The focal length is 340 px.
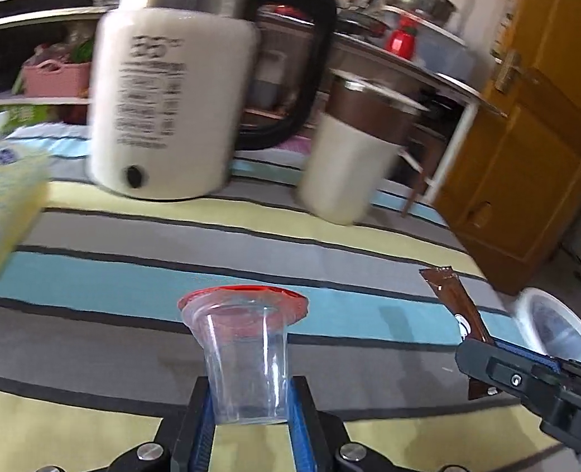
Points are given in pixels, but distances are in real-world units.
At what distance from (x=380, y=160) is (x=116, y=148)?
0.740 ft

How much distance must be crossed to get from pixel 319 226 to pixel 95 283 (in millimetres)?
202

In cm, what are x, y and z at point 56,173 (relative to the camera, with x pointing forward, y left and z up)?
(27.0, 21.9, 7.0)

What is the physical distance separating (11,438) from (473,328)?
23.7 centimetres

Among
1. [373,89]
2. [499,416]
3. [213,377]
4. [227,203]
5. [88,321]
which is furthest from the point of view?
[227,203]

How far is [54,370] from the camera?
128mm

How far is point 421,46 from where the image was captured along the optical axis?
3.324 feet

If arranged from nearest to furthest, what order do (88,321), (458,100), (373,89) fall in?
(88,321) < (373,89) < (458,100)

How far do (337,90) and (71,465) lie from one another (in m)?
0.313

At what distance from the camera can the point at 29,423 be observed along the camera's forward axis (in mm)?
102

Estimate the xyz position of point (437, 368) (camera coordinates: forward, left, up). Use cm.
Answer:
(21.3, -10.6, -8.8)

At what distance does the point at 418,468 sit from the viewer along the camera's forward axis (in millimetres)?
145

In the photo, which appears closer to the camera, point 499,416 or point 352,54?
point 499,416

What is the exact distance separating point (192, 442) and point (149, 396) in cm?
8.1

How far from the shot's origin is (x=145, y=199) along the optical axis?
0.273m

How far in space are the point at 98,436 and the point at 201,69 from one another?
9.66 inches

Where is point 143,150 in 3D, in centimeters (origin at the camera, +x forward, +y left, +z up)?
(25.1, 11.4, 7.2)

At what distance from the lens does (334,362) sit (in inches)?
7.52

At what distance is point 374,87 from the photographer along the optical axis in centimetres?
26.7

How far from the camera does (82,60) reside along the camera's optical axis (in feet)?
2.420

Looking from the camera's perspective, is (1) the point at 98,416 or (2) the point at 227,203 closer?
(1) the point at 98,416

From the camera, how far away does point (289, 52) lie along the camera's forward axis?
3.855 feet
